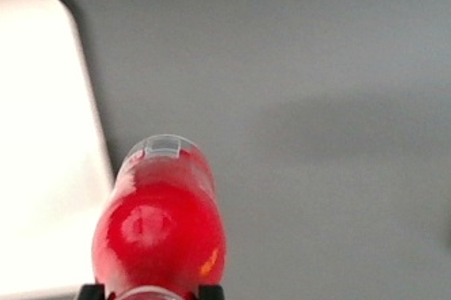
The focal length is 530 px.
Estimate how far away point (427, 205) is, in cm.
43.9
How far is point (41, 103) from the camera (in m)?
0.434
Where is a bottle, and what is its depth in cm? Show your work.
Position in the image: (160, 236)
Endpoints: (97, 280), (218, 280)
Span in pixels = 218 - 97 = 121 px
True span ≈ 3.9 cm
Distance from the camera = focal length × true span / span in pixels = 530 × 3.9 / 121 = 17.1 cm
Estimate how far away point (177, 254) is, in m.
0.161
